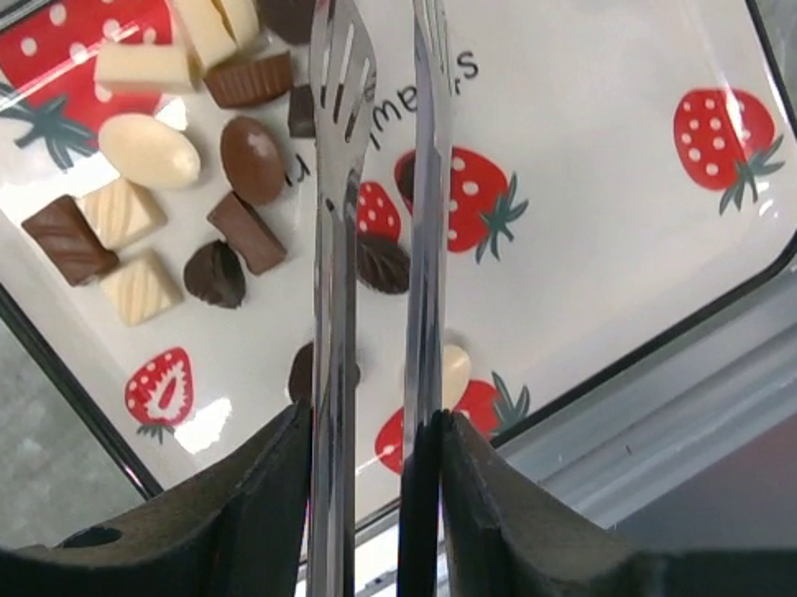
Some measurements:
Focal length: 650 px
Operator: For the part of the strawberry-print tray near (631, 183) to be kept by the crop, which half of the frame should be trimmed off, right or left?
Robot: left
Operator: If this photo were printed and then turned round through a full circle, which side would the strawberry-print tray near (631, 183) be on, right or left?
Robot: right
